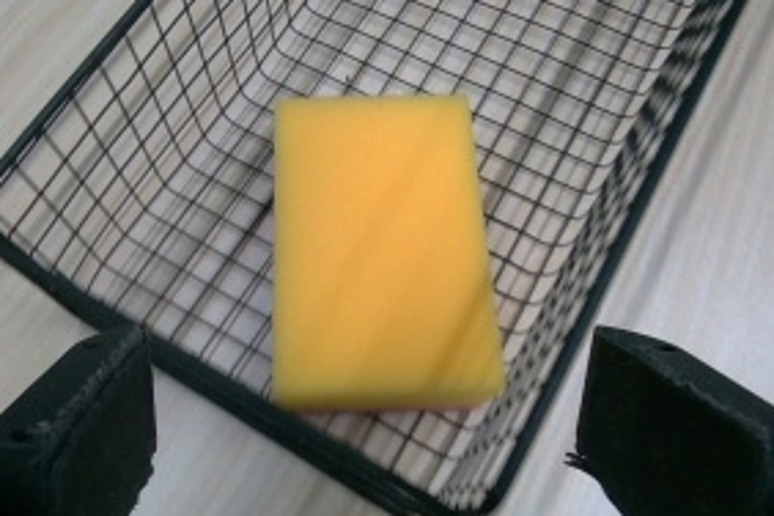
Range to the yellow sponge in centimeters? A rough figure will do. Return JSON. Answer: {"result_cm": 18}
Before I do anything, I need to know how wide the yellow sponge is. In centimeters, please. A rough figure will do. Return JSON. Answer: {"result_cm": 7}
